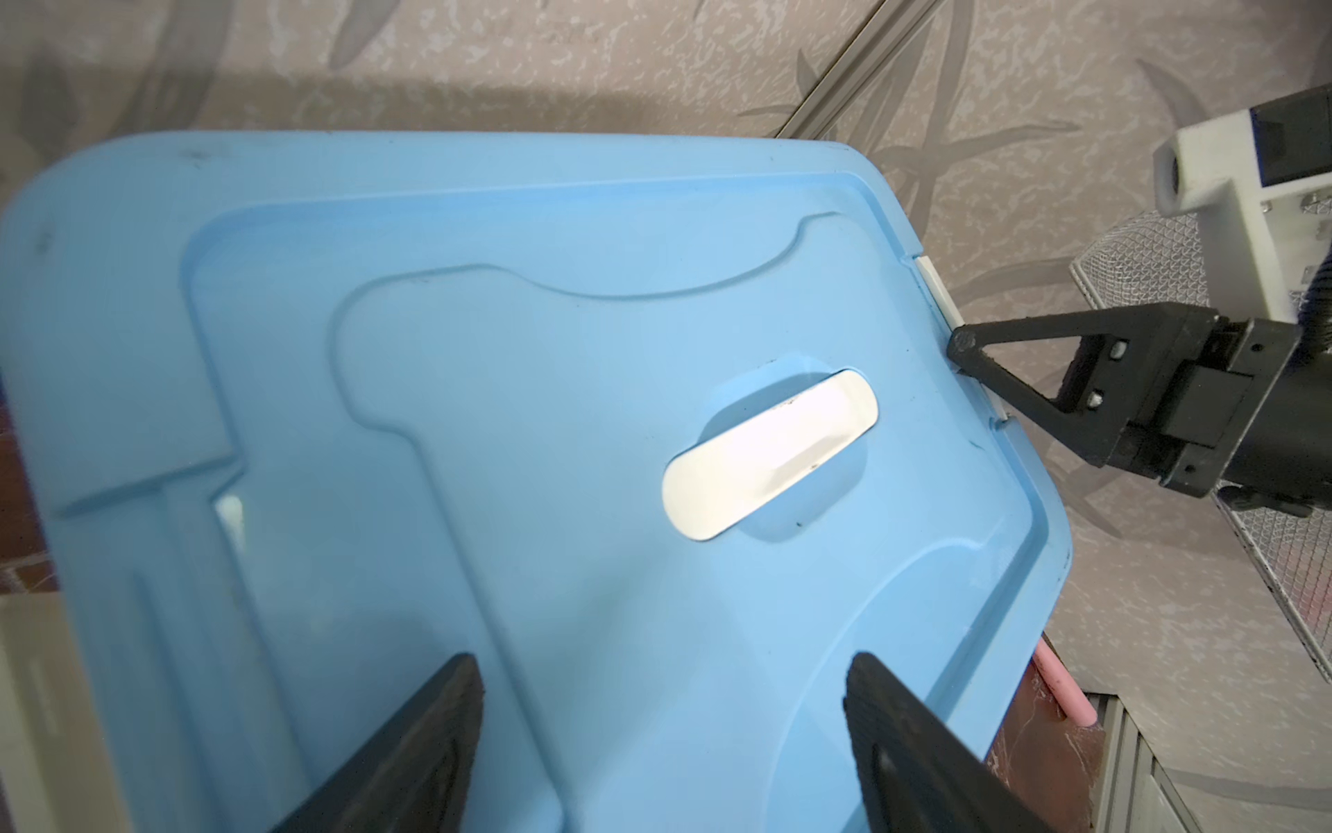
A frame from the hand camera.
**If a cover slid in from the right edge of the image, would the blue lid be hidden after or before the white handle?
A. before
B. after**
B

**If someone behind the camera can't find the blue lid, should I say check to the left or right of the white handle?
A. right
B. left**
B

